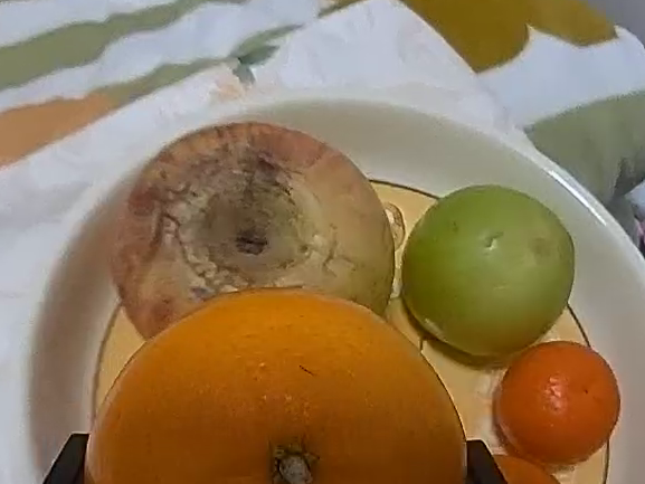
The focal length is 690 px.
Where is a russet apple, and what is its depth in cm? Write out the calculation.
Pixel: (252, 228)
Edges: (110, 239), (384, 210)
Span in the image = sqrt((384 - 110)**2 + (239 - 210)**2) = 276 px
True span ~ 6.8 cm
Distance from the camera = focal length * true span / span in the image = 690 * 6.8 / 276 = 17.0 cm
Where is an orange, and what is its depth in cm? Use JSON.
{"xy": [280, 474], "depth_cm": 8.2}
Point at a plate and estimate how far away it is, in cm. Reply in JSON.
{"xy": [643, 306], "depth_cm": 20.3}
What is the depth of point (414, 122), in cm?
22.7
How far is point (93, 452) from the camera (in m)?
0.092
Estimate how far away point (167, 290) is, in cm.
15.8
